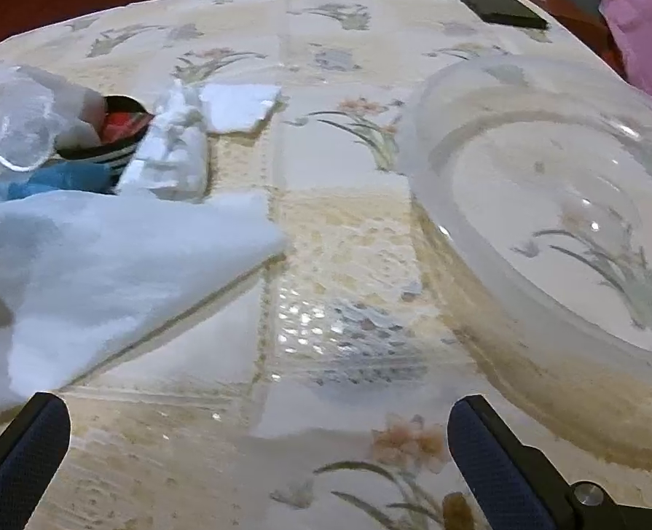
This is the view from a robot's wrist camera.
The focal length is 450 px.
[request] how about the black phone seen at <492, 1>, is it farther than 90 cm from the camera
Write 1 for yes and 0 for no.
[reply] 0
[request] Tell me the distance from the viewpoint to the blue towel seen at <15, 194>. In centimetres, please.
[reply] 17.0 cm
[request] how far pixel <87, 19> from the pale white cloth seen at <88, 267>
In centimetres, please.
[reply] 47.1 cm
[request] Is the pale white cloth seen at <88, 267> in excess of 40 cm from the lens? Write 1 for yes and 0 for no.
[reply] 0
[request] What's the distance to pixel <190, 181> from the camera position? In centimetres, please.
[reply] 21.1 cm
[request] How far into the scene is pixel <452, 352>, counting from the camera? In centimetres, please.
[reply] 16.4 cm
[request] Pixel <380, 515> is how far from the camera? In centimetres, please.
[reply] 12.7 cm
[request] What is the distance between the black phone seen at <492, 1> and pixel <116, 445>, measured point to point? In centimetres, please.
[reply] 52.1 cm
